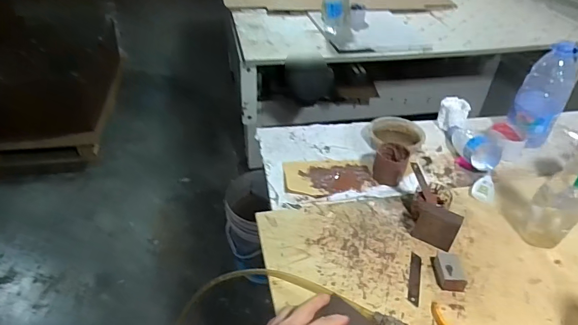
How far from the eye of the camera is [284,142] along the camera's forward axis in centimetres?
93.0

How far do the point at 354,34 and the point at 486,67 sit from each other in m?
0.929

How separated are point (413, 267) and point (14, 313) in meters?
1.512

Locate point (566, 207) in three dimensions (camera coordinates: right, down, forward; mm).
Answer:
(465, 75, 680)

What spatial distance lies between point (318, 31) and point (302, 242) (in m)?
0.979

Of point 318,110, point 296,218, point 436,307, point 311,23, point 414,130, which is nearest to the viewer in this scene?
point 436,307

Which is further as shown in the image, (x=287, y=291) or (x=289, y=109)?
(x=289, y=109)

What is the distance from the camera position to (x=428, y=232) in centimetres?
69.6

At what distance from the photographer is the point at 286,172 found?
2.777 feet

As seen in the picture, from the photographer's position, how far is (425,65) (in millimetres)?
1876

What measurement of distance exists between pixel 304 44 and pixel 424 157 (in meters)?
0.641

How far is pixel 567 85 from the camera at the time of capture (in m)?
0.878

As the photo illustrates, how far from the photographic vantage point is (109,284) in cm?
161.5

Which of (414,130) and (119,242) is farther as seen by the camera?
(119,242)

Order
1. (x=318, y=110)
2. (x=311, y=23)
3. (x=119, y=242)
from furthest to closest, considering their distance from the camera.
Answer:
1. (x=318, y=110)
2. (x=119, y=242)
3. (x=311, y=23)

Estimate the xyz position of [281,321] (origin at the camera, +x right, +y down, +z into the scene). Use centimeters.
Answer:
(-0.9, 17.6, 44.9)

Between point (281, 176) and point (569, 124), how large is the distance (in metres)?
0.738

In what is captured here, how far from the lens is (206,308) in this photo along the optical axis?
1433 millimetres

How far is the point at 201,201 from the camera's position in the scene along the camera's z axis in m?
1.757

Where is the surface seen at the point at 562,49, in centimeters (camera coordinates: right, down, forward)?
(58.4, -24.2, 86.5)

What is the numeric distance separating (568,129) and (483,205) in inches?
16.55

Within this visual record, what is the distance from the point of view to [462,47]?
1.437m

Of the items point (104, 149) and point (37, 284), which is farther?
point (104, 149)
